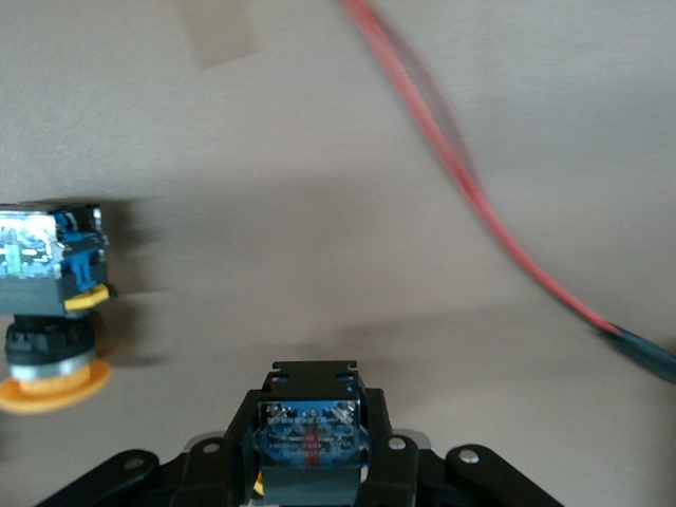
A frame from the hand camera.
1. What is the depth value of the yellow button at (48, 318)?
Roughly 15.7 centimetres
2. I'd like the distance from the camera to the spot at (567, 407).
Roughly 19.1 centimetres
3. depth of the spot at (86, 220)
Roughly 16.0 centimetres
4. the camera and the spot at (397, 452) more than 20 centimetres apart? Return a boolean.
False
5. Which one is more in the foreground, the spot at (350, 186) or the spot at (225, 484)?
The spot at (225, 484)
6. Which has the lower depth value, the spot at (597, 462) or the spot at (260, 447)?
The spot at (260, 447)
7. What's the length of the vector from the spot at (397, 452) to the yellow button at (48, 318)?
Roughly 14.0 centimetres
